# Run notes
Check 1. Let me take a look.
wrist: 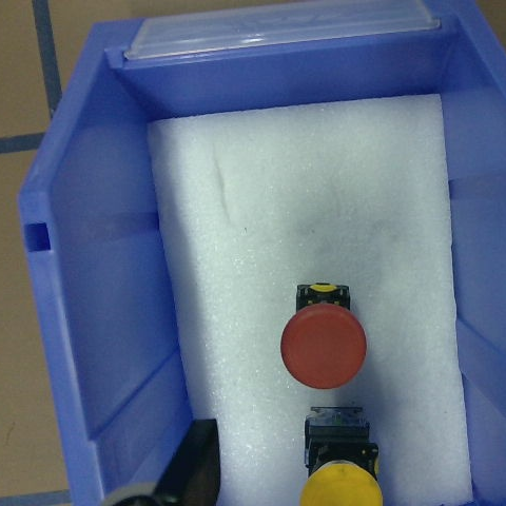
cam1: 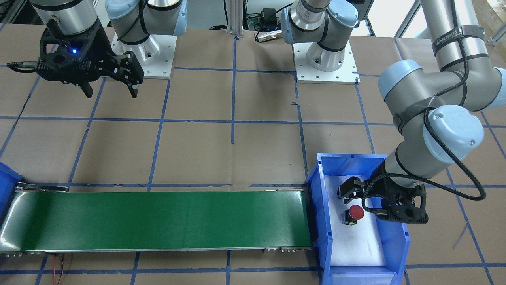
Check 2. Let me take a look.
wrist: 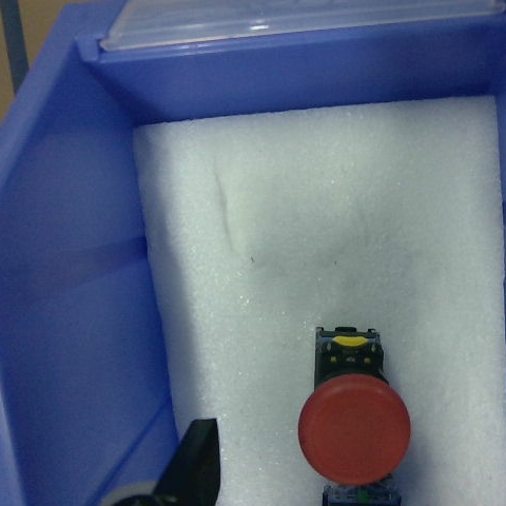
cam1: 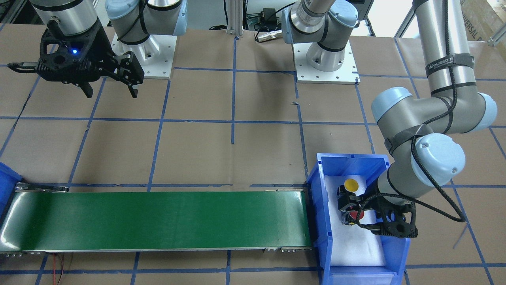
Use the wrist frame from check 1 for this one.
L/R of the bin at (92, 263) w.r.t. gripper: left
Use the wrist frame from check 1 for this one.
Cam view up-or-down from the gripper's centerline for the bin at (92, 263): up
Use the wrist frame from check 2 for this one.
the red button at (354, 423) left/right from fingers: left: 0.1 inches
